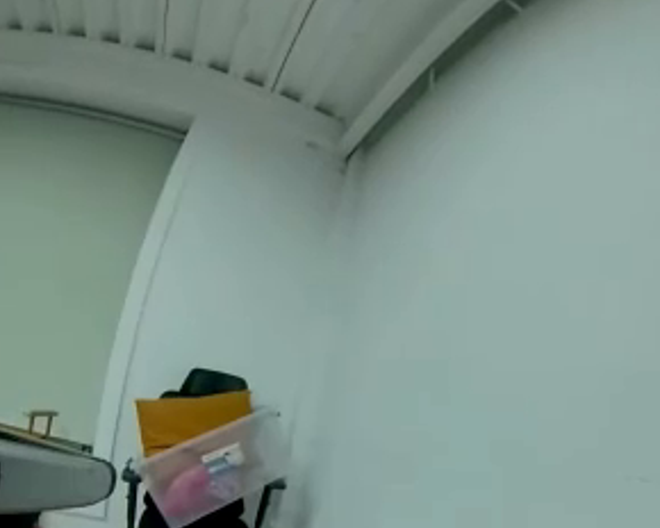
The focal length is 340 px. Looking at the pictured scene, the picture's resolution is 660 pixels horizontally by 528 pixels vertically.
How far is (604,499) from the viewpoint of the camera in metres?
0.342

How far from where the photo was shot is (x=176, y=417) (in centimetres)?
121.9

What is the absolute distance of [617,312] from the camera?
484 mm

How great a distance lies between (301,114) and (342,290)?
3.830 ft

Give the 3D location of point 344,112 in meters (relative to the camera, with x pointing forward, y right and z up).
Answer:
(2.277, 0.086, 0.969)

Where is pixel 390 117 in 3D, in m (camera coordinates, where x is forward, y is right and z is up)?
(2.116, 0.343, 0.885)

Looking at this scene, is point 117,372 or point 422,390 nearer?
point 422,390

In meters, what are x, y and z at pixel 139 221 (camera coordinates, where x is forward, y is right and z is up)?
(1.842, -1.021, 0.276)

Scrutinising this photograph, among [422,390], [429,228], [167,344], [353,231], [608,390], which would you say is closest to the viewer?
[608,390]

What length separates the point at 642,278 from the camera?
467 mm

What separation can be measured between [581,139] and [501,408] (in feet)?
2.134

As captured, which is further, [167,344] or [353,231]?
[353,231]

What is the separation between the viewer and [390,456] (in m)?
0.881

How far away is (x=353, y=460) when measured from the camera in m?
1.049

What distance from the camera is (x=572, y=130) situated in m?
0.765

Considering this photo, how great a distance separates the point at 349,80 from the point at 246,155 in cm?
72.3

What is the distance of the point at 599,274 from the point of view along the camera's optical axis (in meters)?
0.552

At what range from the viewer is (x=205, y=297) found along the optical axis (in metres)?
1.649

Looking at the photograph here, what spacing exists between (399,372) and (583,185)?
0.714 metres

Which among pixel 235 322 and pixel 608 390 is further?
pixel 235 322

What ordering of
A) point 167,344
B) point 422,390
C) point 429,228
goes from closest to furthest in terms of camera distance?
point 422,390
point 429,228
point 167,344

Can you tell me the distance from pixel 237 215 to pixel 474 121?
1186 mm

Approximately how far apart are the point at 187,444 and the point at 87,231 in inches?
54.12
